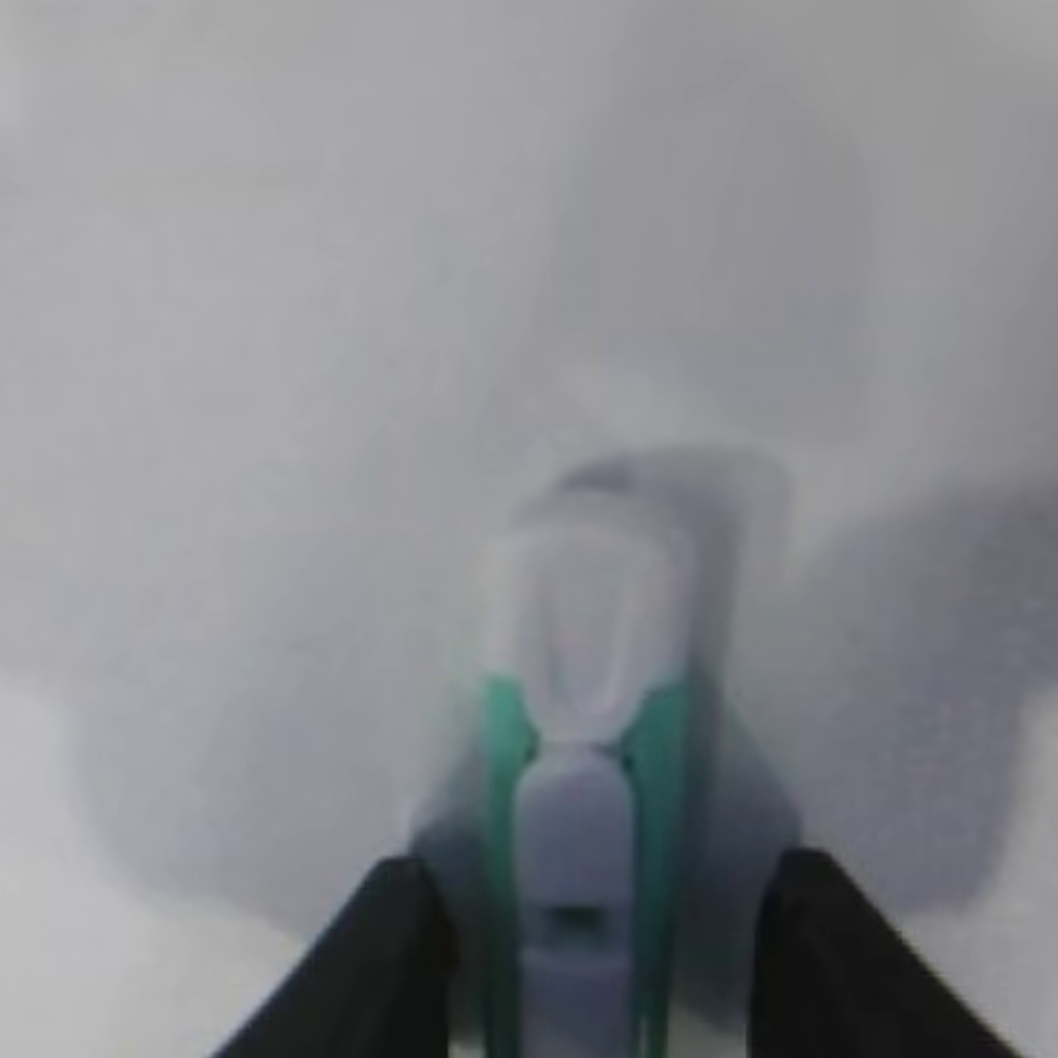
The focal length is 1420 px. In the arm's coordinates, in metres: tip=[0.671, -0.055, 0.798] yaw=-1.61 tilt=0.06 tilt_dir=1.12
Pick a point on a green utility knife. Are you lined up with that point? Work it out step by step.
Green utility knife: pixel (594, 568)
Spot straight below the gripper: (590, 898)
Gap right in the picture ≈ 0.001 m
Gap up in the picture ≈ 0.033 m
Picture right, in the arm's axes = (cos(yaw), sin(yaw)) = (cos(-1.61), sin(-1.61)) = (-0.039, -0.999)
Picture up, in the arm's axes = (-sin(yaw), cos(yaw)) = (0.999, -0.039)
Move = gap right × picture right + gap up × picture up = 0.001 × (-0.039, -0.999) + 0.033 × (0.999, -0.039) = (0.033, -0.002) m
Goal = tip + move = (0.671, -0.055) + (0.033, -0.002) = (0.704, -0.057) m
Length of the move = √(0.033² + (-0.002)²) = 0.033 m
Lined up (within 0.02 m)? 0.033 ≥ 0.02, so no
